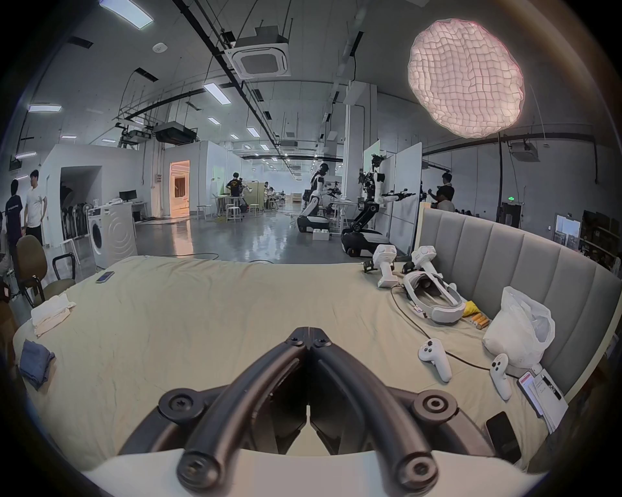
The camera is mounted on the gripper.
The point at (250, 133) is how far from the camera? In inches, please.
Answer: 236.2 inches or so.
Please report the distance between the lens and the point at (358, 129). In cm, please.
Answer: About 499.6 centimeters from the camera.
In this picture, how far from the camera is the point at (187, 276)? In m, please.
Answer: Somewhere near 0.732 meters.
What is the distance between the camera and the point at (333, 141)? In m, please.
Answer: Maybe 6.260 meters.
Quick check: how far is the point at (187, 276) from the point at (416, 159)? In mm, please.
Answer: The distance is about 2964 millimeters.
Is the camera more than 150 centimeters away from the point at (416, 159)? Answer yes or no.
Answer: yes
